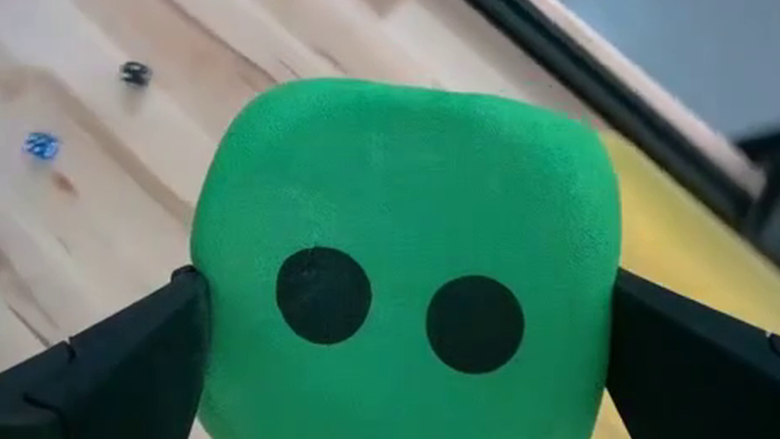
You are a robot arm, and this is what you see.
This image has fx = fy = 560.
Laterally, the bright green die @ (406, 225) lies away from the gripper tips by 0.1 inches to the left.
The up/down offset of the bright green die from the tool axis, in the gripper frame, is 0.7 inches up.
